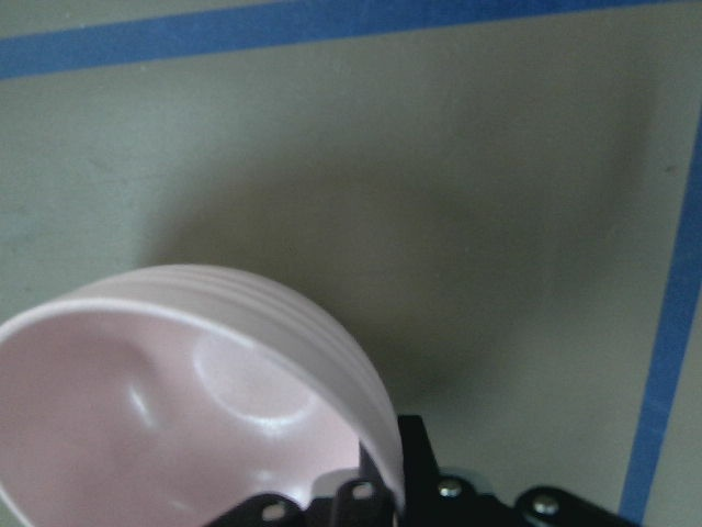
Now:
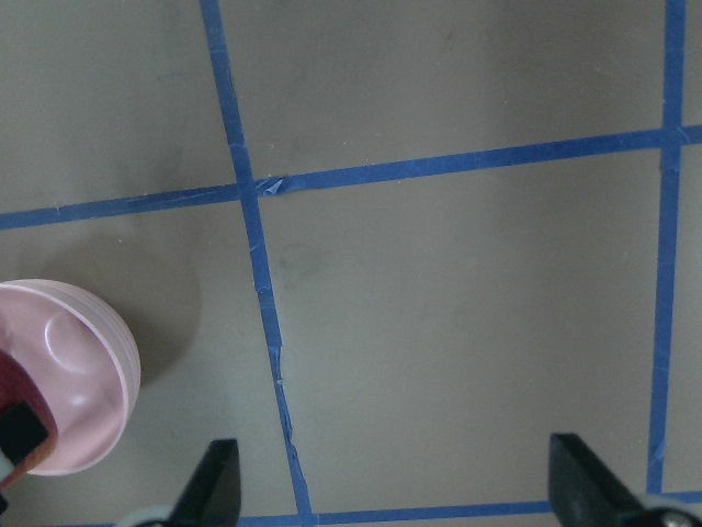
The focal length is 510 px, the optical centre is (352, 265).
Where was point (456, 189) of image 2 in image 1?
[267, 86]
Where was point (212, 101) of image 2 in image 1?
out of view
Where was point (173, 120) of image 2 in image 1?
out of view
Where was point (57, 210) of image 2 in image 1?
out of view
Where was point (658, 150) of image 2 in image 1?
out of view
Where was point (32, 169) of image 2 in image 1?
out of view
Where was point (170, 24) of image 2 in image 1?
out of view
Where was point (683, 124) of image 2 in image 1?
out of view
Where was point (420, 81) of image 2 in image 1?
out of view
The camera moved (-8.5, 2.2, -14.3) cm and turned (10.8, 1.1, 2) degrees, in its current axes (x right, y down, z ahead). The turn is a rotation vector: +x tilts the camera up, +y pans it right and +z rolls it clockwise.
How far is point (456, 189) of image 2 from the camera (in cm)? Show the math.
Match in image 1: (267, 86)
Lens distortion: small
Without the rotation = (267, 86) rotated by (-10.8, -1.1, -2) degrees = (257, 191)
Shift in x = 257 - 456 = -199 px
Pixels from centre = 257 - 352 = -95 px
Depth = (focal length × move right - pixels from centre × move ahead) / shift = (510 × (-8.5) - (-95) × (-14.3)) / (-199) = (-4335 - 1358.5) / (-199) = -5693.5 / (-199) = 28.6 cm
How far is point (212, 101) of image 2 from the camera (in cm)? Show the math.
Match in image 1: out of view, so can't triangulate
Estimated depth ≈ 28.2 cm
